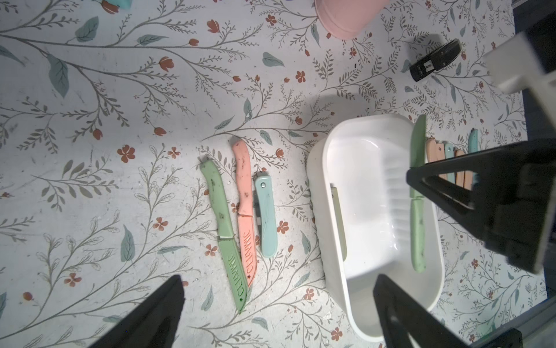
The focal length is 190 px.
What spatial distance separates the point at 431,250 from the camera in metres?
0.27

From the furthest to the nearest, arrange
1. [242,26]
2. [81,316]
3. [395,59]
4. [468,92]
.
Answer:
1. [468,92]
2. [395,59]
3. [242,26]
4. [81,316]

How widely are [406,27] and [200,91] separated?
1.252 ft

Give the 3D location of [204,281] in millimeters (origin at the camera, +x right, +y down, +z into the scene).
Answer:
(-86, 117, 227)

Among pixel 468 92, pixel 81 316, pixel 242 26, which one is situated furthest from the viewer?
pixel 468 92

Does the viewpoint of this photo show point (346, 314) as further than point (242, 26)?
No

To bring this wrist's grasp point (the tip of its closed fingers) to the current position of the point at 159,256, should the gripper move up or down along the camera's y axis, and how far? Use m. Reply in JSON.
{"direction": "down", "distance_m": 0.034}

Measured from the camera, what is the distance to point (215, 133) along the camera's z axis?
0.24 meters

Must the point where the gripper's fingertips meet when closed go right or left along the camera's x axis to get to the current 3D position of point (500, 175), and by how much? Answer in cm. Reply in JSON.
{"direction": "right", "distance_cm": 15.6}

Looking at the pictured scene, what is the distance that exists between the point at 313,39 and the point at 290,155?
0.17 meters

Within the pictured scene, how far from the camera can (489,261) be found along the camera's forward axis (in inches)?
15.73

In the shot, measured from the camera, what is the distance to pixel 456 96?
1.281ft

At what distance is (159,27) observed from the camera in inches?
8.79

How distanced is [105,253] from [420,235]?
1.102 feet

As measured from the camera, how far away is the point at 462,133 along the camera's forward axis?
39.0 cm

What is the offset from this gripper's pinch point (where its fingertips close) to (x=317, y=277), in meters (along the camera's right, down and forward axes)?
(0.055, 0.086, 0.177)

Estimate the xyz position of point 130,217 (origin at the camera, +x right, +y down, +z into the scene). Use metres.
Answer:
(-0.157, 0.044, 0.206)

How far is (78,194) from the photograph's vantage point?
193 mm

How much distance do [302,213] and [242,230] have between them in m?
0.09

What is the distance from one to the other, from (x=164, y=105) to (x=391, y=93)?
34.9cm

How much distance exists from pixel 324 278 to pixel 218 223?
168mm

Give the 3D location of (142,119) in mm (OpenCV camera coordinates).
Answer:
(-149, -56, 214)

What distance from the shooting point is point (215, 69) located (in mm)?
242

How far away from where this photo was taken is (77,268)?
190 mm

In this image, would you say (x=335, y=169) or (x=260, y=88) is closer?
(x=260, y=88)

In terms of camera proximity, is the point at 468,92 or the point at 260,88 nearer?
the point at 260,88

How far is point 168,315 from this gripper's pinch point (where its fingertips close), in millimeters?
49
